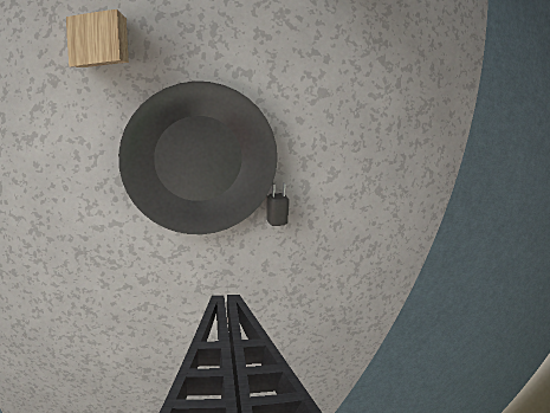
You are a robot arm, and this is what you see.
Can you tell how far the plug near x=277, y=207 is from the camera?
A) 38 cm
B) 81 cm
A
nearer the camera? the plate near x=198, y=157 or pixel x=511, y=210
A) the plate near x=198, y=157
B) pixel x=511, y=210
A
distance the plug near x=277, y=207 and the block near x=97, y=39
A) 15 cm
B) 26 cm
B
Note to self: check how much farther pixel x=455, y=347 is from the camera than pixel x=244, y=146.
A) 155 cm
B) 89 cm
A
